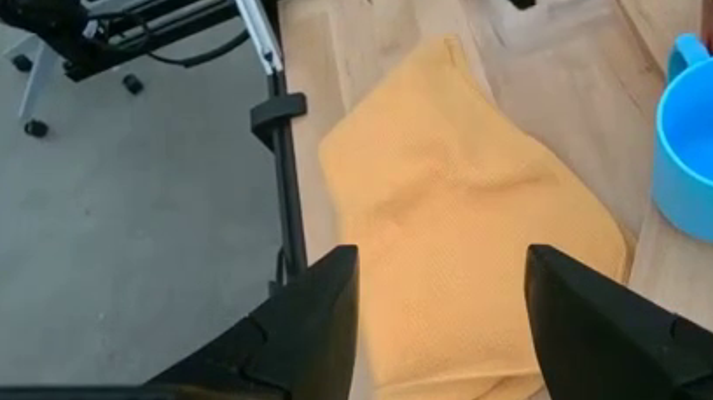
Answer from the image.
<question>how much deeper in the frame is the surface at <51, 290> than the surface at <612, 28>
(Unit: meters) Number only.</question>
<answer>1.30</answer>
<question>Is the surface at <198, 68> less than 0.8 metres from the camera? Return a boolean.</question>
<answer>false</answer>
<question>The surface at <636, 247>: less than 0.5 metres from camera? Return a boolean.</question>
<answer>true</answer>
